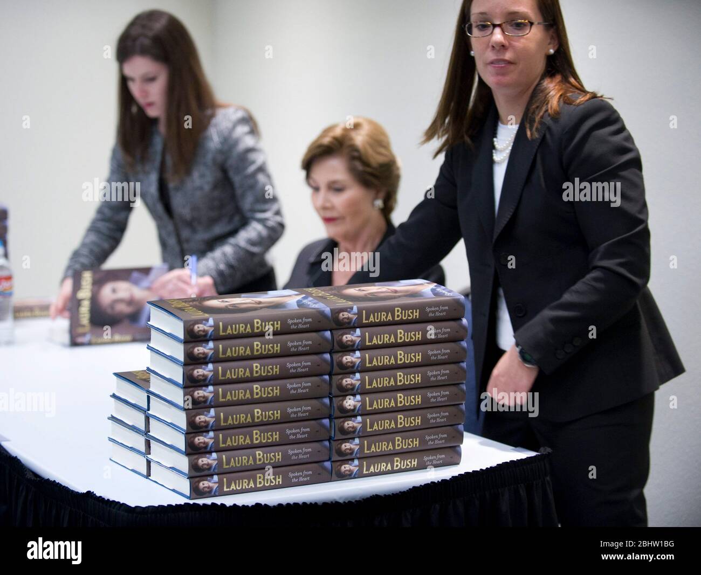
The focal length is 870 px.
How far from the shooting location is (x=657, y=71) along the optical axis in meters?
2.74

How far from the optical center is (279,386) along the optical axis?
1449 mm

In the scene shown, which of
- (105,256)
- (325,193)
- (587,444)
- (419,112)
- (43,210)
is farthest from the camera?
(43,210)

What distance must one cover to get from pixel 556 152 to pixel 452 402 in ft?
1.87

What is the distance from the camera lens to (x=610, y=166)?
1702 millimetres

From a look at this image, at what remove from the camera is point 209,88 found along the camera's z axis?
3252 mm

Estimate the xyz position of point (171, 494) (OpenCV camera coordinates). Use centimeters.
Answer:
(-30, 35, 147)

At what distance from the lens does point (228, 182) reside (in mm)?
3293

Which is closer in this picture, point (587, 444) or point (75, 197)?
point (587, 444)

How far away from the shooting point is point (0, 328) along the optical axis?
279 centimetres

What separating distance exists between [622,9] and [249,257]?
152cm

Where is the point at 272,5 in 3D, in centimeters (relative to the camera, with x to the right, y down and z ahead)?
(-46, -166, 512)

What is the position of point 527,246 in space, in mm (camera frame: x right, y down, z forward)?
(367, -85, 1809)

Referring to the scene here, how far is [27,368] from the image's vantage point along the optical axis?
8.05 ft

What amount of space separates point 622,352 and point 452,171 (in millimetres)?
581

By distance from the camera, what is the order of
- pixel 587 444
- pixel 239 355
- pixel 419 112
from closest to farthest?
pixel 239 355 → pixel 587 444 → pixel 419 112

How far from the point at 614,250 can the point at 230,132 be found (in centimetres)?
186

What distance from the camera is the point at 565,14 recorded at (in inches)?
117

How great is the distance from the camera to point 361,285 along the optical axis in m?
1.66

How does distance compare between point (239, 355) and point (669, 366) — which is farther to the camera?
point (669, 366)

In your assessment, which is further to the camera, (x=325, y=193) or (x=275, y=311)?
(x=325, y=193)

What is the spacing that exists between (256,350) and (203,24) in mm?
4864

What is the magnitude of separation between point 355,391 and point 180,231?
80.3 inches
